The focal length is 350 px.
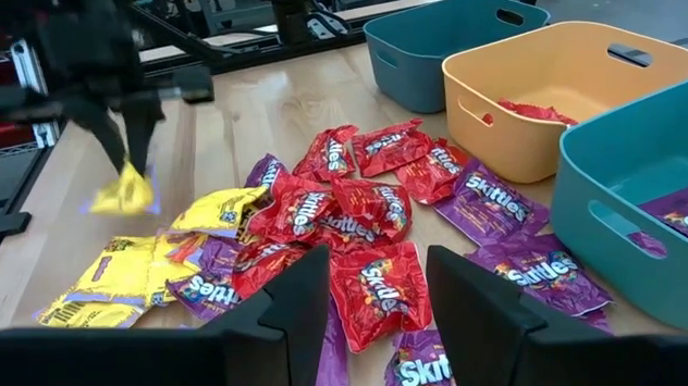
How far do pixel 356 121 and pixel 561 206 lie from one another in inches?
9.69

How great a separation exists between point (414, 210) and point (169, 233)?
215 mm

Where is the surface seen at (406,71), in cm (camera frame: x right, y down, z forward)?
(6.9, -13.5, 39.2)

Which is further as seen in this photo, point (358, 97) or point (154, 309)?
point (358, 97)

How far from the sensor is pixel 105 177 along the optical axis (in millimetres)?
400

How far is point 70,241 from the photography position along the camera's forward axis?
332 mm

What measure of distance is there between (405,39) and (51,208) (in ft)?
1.529

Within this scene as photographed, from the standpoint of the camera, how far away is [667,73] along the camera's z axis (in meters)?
0.327

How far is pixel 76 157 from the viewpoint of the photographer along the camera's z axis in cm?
43.6

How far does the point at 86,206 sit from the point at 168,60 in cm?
30.8

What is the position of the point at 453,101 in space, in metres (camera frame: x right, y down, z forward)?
(0.106, -0.088, 0.340)

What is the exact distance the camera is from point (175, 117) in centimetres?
48.1

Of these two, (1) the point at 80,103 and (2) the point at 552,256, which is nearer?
(2) the point at 552,256

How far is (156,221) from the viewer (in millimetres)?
340

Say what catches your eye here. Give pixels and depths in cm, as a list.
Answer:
- table (263,122): 45.1 cm

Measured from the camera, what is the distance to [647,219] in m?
0.189

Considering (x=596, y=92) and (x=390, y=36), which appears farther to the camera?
(x=390, y=36)

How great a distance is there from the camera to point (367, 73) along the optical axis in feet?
1.710
